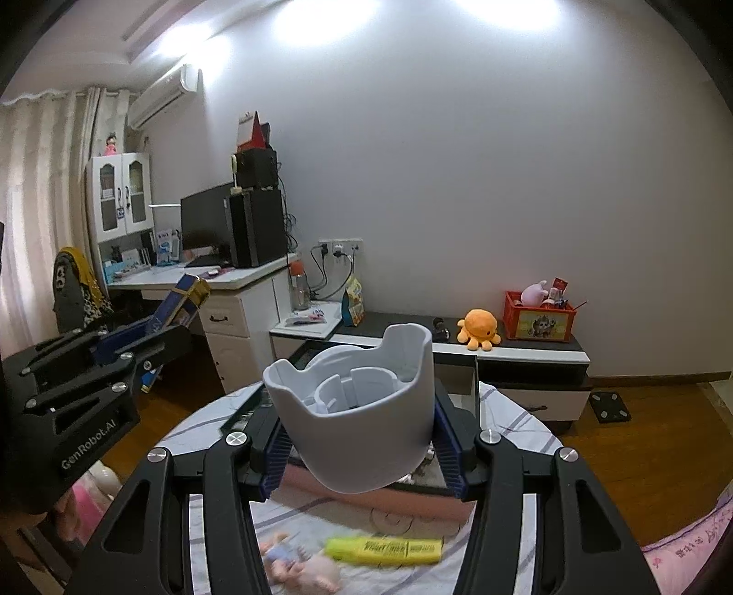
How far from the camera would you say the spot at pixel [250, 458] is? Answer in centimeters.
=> Approximately 6.8 cm
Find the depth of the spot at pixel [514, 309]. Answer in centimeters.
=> Approximately 105.7 cm
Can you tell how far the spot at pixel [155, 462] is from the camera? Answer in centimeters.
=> Approximately 5.6 cm
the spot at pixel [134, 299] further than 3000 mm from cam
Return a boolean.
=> False
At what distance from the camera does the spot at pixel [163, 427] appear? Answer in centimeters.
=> Approximately 118.4 cm
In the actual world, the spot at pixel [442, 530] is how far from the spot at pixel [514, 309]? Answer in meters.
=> Approximately 1.054 m
